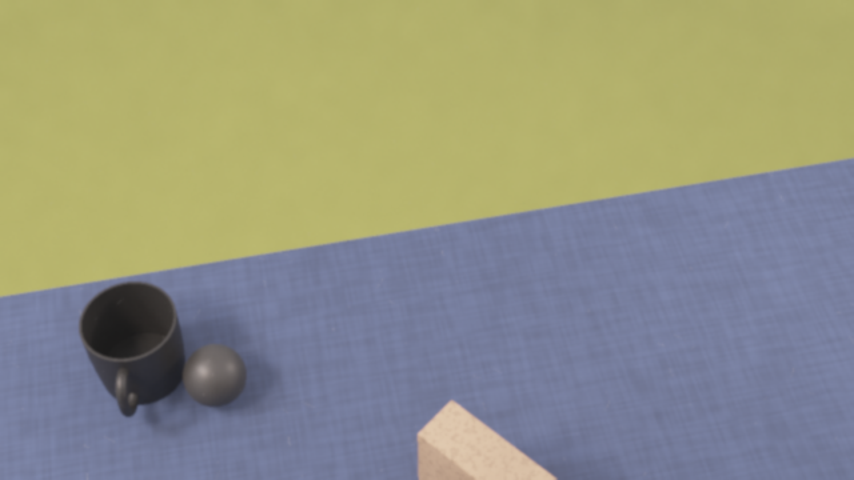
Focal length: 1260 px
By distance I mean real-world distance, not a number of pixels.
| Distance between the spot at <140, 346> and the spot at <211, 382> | 0.118m |
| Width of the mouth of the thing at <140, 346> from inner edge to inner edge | 0.084m |
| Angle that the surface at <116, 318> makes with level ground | 87 degrees |
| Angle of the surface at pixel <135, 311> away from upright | 3 degrees |
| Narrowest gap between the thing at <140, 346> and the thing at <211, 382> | 0.007m |
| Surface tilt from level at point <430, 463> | 90 degrees |
